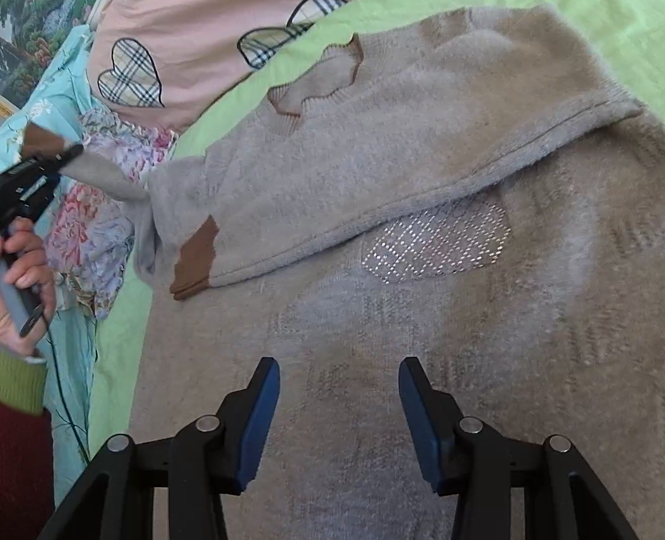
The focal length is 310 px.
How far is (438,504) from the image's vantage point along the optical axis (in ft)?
0.307

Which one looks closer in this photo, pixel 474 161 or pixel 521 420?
pixel 521 420

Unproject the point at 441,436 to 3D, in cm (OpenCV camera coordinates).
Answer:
(2.8, 4.3, 7.0)

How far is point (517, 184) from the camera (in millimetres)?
137

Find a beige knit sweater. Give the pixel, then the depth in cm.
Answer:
(443,265), 14.9 cm

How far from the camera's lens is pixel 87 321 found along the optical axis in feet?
1.678

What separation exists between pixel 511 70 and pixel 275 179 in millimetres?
219

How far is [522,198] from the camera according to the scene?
5.24 inches

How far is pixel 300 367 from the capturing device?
0.559 feet

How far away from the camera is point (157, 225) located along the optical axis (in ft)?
1.181

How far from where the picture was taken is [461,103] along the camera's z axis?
181mm

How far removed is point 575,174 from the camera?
111mm

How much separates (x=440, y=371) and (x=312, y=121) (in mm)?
228

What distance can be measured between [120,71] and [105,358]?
561 mm

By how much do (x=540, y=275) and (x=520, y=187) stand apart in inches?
2.05

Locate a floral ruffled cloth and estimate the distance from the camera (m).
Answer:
(102,203), 0.512 m

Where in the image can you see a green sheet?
(647, 9)

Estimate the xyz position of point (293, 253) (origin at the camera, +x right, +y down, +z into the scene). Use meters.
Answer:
(-0.026, -0.011, 0.212)

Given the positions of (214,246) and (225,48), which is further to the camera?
(225,48)

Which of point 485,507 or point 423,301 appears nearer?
point 485,507
